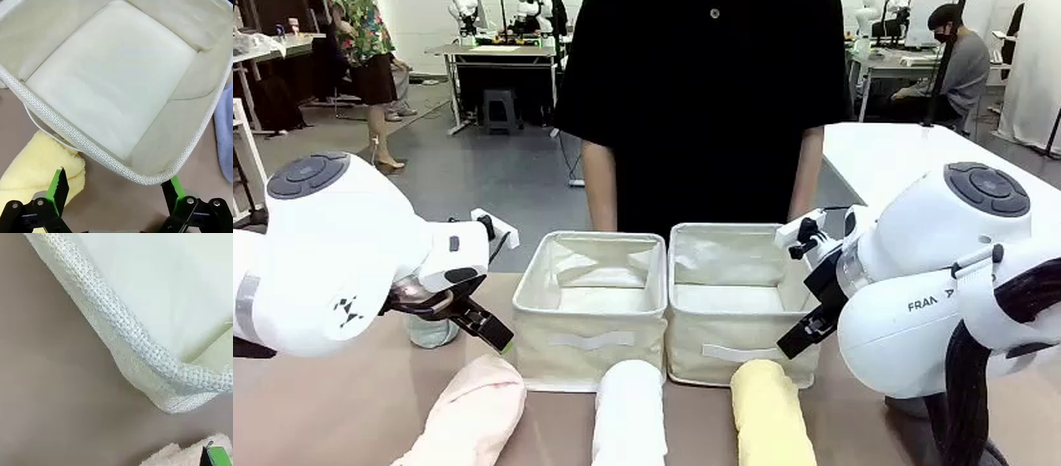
Please tell me the depth of pixel column 68, row 359 as seen from the camera. [centimeters] Leave out the unit.

24.9

So how far is pixel column 223, row 298 from pixel column 68, row 359? [centimeters] Leave out the unit.

10.6

How far does pixel column 54, row 360 sit from pixel column 0, row 233? [centimeters] Leave out the unit.

10.0

Tell me the distance between the camera and pixel column 28, row 415. [centimeters] Leave out the unit.

24.5

Estimate the true distance between pixel column 28, row 415 and pixel column 24, row 324. [centimeters] Leave out the unit.

6.0

From the camera, how far is pixel column 15, row 429? [centimeters] Leave out the unit.

24.4

